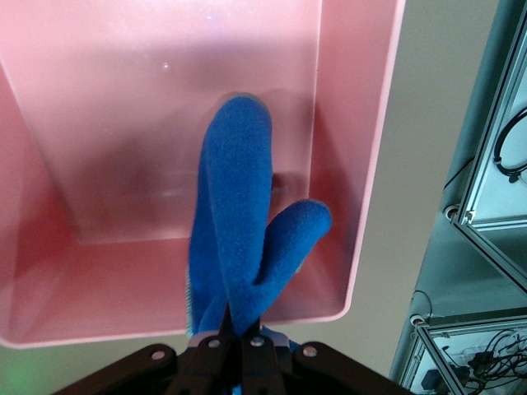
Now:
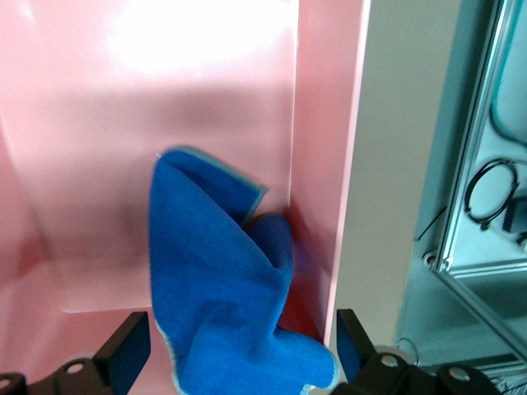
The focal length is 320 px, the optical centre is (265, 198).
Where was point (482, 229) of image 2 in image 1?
[511, 180]
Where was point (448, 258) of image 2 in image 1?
[471, 211]
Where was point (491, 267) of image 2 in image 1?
[516, 221]
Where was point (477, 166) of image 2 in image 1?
[512, 112]
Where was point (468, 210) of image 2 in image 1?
[497, 160]
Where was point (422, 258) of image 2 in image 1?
[443, 211]
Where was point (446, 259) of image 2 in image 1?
[469, 212]
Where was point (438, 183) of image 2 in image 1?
[466, 131]
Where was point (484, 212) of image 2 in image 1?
[514, 163]
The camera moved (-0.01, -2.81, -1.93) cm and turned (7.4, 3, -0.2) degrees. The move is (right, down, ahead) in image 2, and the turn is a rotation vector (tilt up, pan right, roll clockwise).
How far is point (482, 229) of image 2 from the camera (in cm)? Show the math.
In image 1: (511, 180)
Lens distortion: small
Corrected for the turn = (511, 180) rotated by (-7.4, -3, 0.2) degrees = (486, 222)
Disparity in y = 222 - 229 = -7 px, too small to triangulate
Depth by eye ≈ 119.5 cm
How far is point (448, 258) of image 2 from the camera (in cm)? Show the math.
In image 1: (471, 211)
Lens distortion: small
Corrected for the turn = (471, 211) rotated by (-7.4, -3, 0.2) degrees = (451, 252)
Disparity in y = 252 - 258 = -6 px, too small to triangulate
Depth by eye ≈ 120.8 cm
